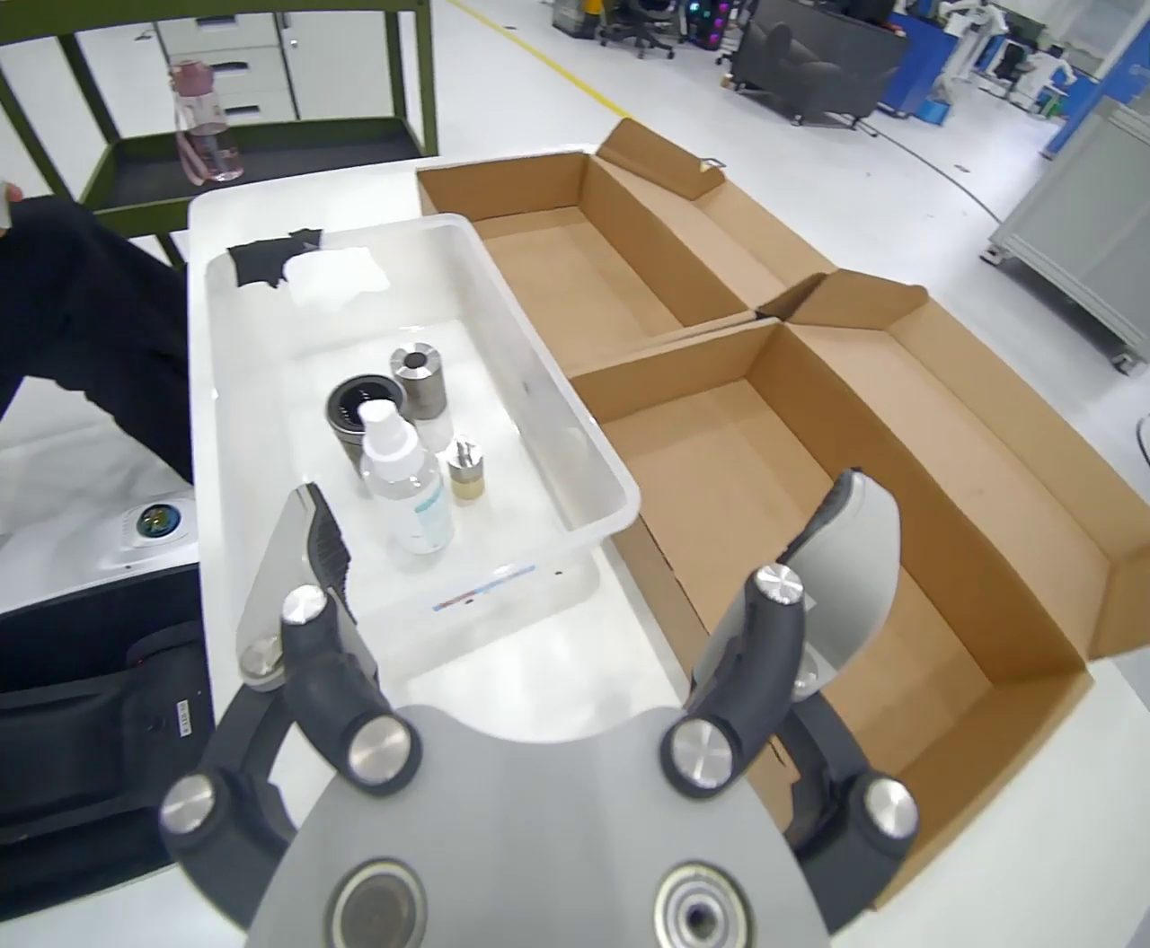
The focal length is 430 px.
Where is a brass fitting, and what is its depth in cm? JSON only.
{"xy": [464, 469], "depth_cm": 29.0}
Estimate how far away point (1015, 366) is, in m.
1.563
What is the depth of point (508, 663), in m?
0.265
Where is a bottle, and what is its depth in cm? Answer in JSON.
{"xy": [403, 486], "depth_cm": 22.2}
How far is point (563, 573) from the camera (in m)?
0.300
